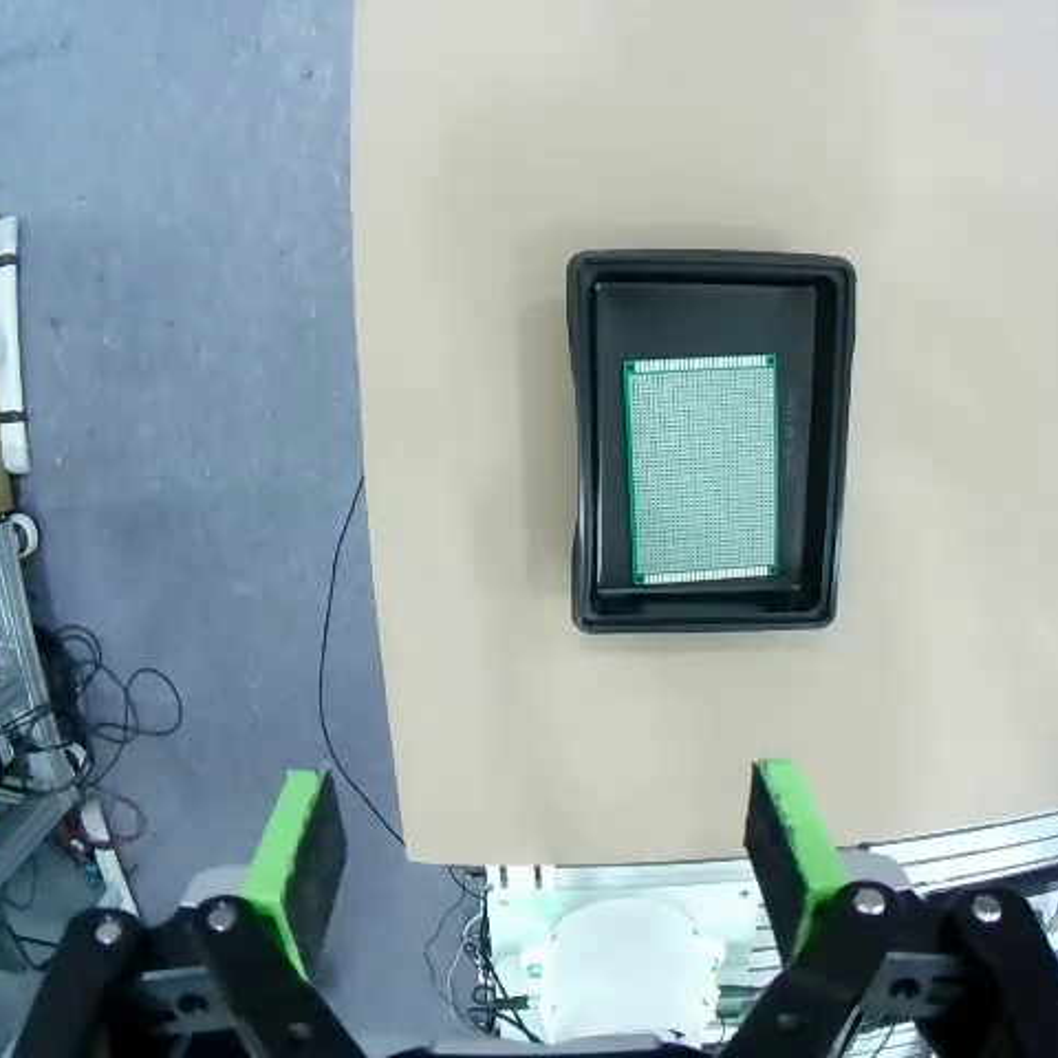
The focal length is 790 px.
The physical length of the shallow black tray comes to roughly 7 in.
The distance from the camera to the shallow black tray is 15 in.
